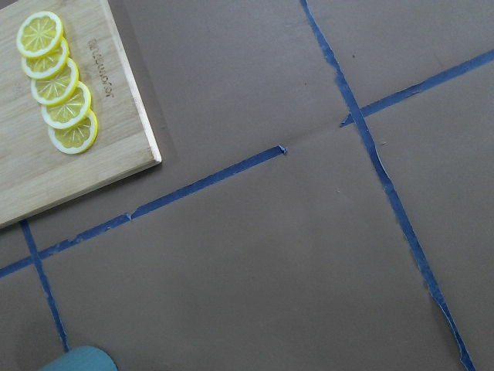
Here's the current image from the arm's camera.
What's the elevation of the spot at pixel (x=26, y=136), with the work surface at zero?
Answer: about 1.6 cm
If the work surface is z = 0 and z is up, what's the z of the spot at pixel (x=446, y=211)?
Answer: about 0.0 cm
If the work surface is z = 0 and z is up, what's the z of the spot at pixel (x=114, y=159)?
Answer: about 1.6 cm
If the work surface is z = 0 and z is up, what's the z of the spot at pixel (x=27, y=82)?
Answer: about 1.5 cm
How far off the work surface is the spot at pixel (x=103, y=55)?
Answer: about 1.6 cm
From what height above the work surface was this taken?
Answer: about 37.7 cm
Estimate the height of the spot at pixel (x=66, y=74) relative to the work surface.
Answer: about 2.2 cm
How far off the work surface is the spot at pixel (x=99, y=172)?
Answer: about 1.6 cm
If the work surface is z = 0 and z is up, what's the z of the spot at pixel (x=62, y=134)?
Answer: about 2.0 cm
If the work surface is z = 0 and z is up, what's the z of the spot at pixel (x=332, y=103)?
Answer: about 0.0 cm
